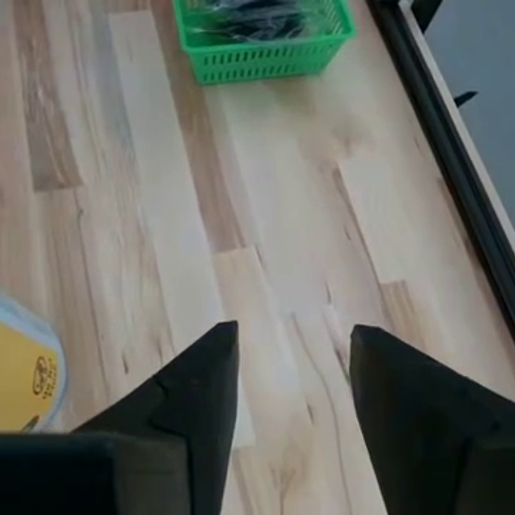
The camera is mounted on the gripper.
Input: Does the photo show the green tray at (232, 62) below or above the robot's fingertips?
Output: above
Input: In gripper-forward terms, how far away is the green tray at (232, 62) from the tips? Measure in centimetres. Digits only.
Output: 34.8
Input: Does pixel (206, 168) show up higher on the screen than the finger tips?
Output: yes
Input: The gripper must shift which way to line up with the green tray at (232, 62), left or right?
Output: left
